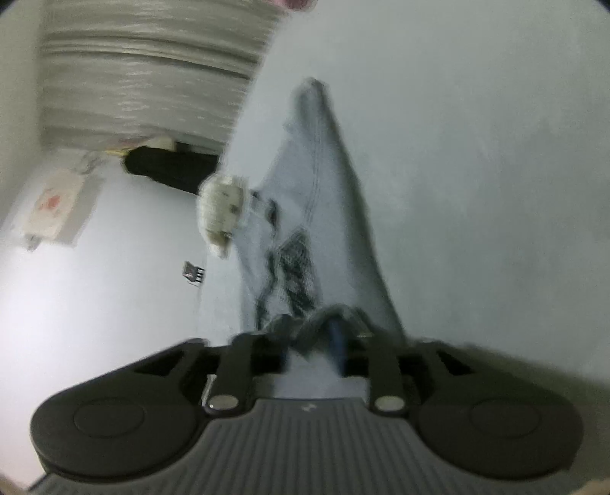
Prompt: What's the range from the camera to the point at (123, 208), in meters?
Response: Estimated at 2.075 meters.

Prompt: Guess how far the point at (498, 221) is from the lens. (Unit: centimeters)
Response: It's 8.1 centimeters away.

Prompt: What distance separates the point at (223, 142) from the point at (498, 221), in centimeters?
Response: My estimate is 268.8 centimeters.

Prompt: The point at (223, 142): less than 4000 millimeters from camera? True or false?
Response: true

